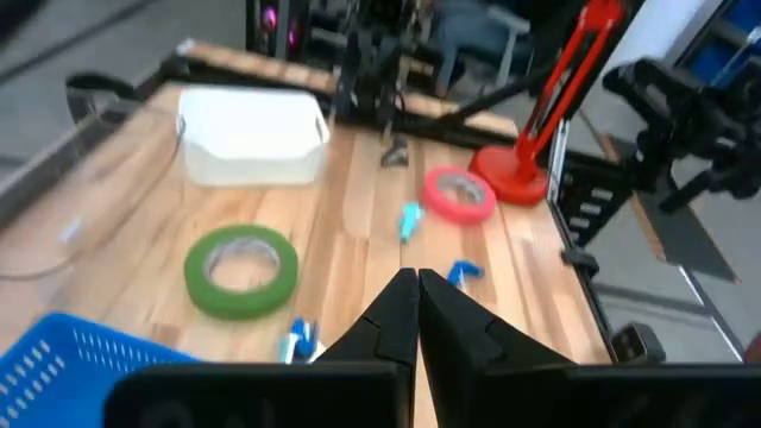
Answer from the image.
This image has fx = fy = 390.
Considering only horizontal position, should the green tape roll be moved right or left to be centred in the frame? Right
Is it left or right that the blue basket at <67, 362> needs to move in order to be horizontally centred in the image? Right
